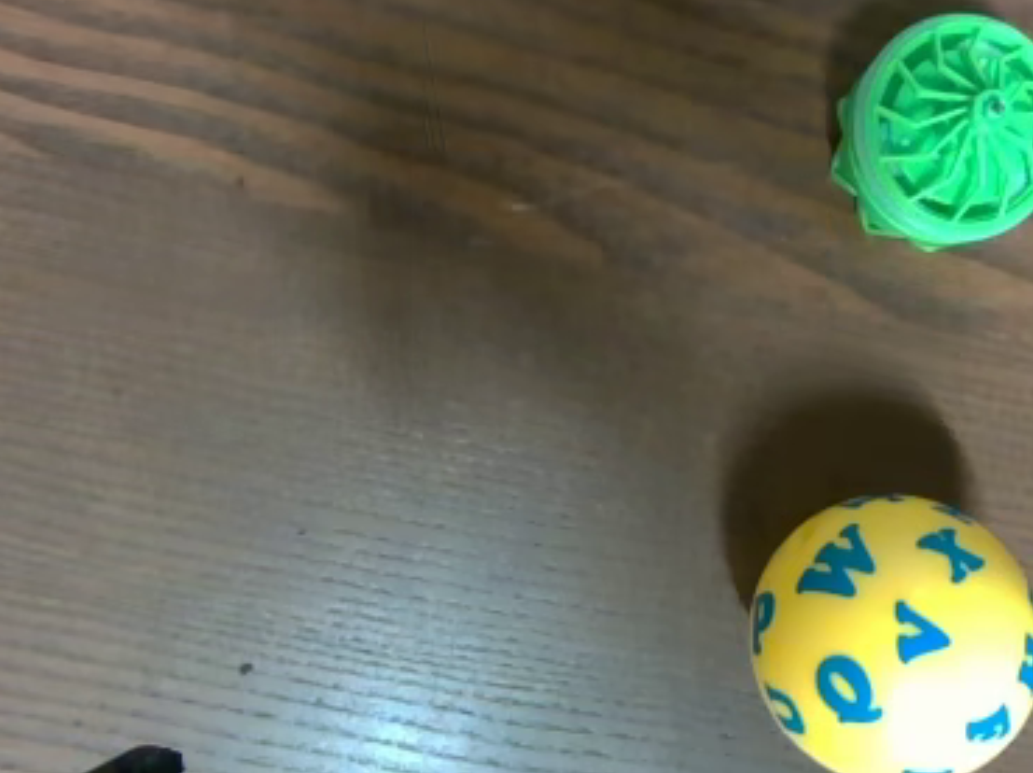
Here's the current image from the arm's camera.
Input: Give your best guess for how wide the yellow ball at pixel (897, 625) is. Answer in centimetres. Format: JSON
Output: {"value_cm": 6.1}
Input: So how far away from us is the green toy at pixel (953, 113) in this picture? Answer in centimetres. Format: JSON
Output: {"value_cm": 20.5}
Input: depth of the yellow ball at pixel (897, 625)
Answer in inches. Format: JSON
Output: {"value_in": 7.2}
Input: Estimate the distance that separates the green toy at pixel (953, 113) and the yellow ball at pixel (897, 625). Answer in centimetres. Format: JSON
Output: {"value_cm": 11.7}
